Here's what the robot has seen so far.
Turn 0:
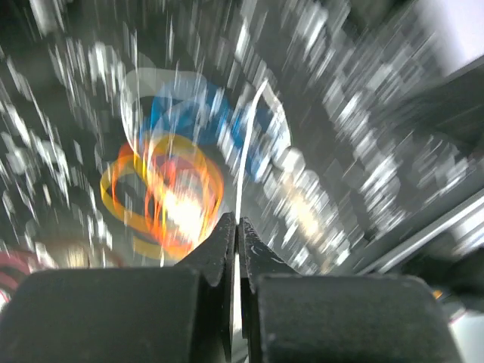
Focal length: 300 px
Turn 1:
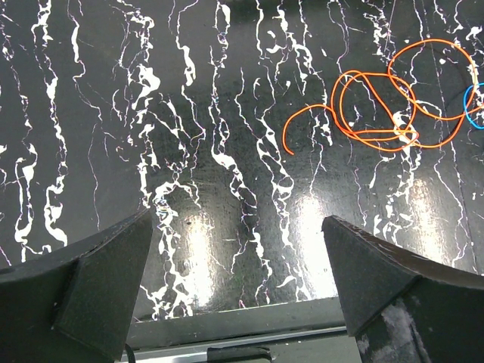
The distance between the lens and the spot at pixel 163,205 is 35 cm.
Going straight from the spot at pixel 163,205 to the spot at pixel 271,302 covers 17 cm.
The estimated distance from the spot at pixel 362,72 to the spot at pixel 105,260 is 36 cm.
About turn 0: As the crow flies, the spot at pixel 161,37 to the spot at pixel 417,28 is 49 cm.
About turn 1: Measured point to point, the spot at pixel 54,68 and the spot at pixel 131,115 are 12 cm apart.
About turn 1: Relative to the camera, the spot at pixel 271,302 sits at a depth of 34 cm.
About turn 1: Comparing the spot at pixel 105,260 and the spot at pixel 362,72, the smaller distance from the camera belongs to the spot at pixel 105,260.
